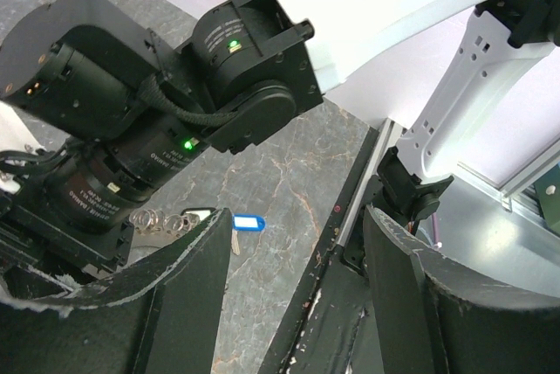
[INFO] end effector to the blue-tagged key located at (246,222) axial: 175 millimetres
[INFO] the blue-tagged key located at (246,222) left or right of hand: Left
